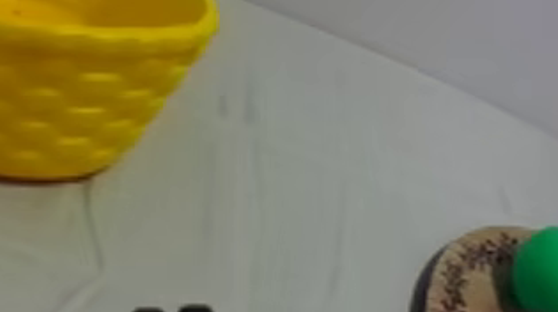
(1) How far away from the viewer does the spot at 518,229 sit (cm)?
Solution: 55.9 centimetres
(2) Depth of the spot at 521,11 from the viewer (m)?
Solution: 0.724 metres
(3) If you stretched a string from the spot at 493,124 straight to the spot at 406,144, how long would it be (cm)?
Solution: 17.9 centimetres
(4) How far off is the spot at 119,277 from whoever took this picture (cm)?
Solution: 36.8 centimetres
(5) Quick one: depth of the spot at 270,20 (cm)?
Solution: 70.2 centimetres
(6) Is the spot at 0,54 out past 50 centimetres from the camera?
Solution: no
